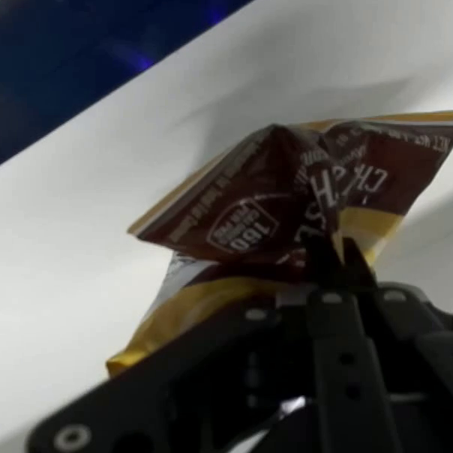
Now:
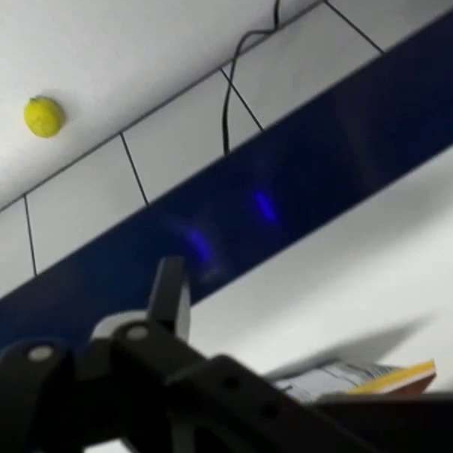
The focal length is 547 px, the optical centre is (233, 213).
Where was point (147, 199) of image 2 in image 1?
hidden
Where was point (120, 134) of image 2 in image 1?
out of view
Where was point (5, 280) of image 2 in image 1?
out of view
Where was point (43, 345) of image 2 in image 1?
on the gripper
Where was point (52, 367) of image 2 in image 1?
on the gripper
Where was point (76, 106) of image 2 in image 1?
out of view
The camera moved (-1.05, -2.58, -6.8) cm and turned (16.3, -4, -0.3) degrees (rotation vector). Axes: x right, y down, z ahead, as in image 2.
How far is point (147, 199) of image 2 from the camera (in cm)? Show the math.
In image 1: hidden, so can't triangulate
Estimated depth ≈ 83.4 cm
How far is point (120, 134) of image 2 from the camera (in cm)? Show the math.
In image 1: out of view, so can't triangulate
Estimated depth ≈ 94.2 cm
